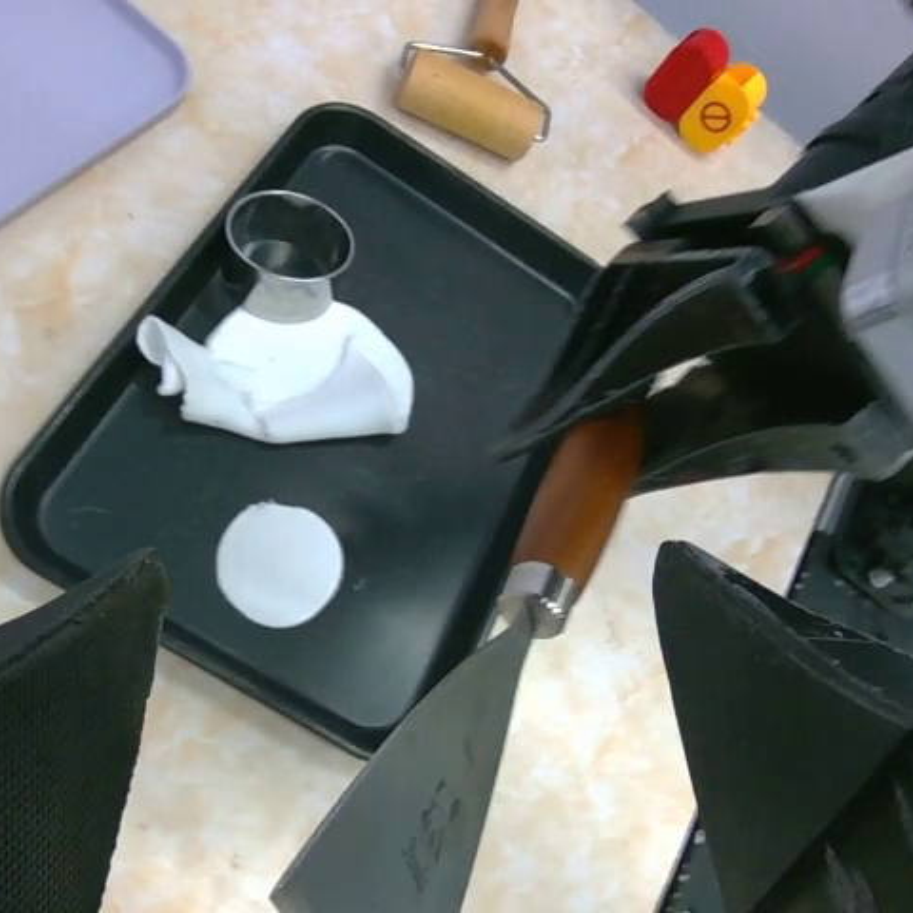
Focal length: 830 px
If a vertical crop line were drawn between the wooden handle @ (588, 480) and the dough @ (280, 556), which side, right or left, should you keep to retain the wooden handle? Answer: Right
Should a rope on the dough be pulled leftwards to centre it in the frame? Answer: No
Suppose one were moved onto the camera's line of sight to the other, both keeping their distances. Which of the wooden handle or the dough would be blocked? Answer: The dough
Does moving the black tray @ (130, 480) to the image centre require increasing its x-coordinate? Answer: Yes
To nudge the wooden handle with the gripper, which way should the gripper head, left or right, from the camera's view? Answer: Right
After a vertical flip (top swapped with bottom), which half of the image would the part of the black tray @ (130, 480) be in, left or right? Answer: Left
